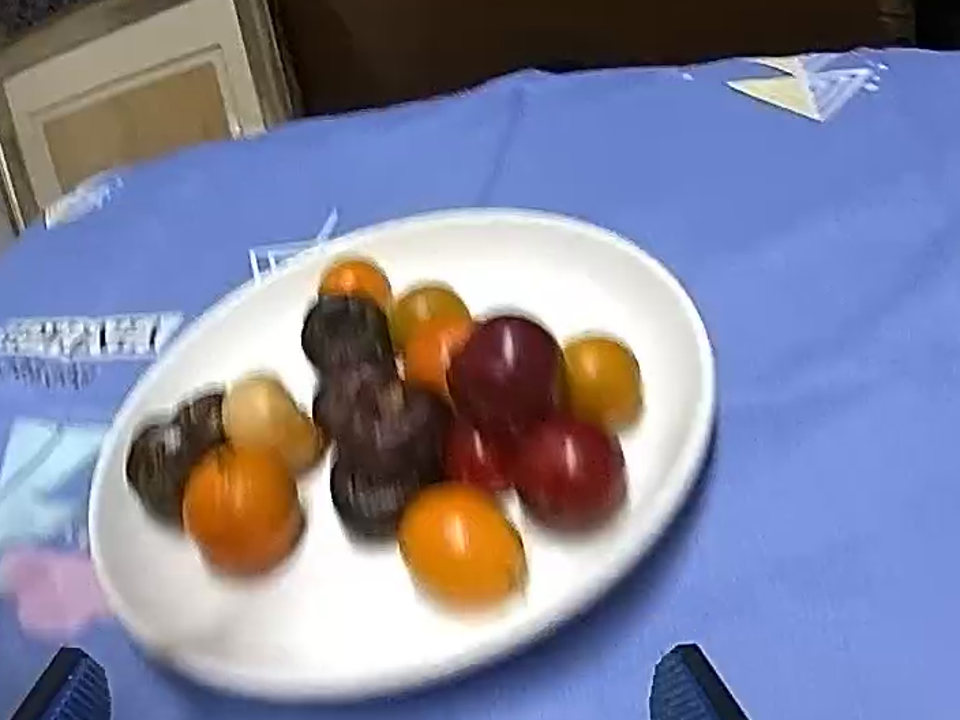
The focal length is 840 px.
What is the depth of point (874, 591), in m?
0.23
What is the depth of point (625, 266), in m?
0.34
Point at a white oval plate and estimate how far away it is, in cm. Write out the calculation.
Pixel: (336, 625)
Edges: (99, 572), (706, 336)
Size in pixels = sqrt((706 - 99)^2 + (572 - 336)^2) = 651 px
Actual size ≈ 24.5 cm
Depth = focal length * actual size / size in pixels = 840 * 24.5 / 651 = 31.6 cm
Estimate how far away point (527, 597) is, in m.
0.26
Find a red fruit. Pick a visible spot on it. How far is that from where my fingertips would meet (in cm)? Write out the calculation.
Where the fingertips would meet: at (390, 668), depth ≈ 12.9 cm
Red fruit: at (570, 471), depth ≈ 26.3 cm
Forward = object depth - fingertip depth = 26.3 - 12.9 = 13.4 cm
Right of the fingertips ≈ 5.8 cm
Down from the fingertips ≈ -2.6 cm
Straight-line distance = sqrt(forward^2 + right^2 + down^2) = sqrt(13.4^2 + 5.8^2 + (-2.6)^2) = 14.8 cm
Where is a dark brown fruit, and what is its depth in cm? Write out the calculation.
Pixel: (344, 329)
Edges: (302, 338), (388, 324)
Size in pixels = sqrt((388 - 302)^2 + (338 - 324)^2) = 87 px
Actual size ≈ 3.8 cm
Depth = focal length * actual size / size in pixels = 840 * 3.8 / 87 = 36.7 cm
